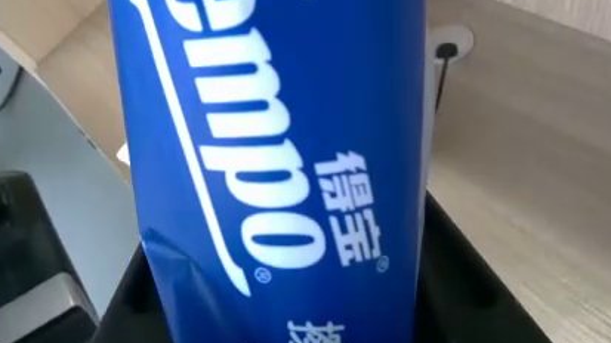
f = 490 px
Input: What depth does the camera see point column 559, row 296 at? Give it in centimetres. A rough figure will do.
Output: 43
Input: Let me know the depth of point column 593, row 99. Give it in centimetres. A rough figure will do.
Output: 50
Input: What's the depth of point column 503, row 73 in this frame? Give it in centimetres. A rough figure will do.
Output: 55
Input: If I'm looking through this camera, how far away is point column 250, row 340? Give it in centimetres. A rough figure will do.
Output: 7
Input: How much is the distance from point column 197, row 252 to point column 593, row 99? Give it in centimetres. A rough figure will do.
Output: 53
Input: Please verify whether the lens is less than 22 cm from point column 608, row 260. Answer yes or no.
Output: No.
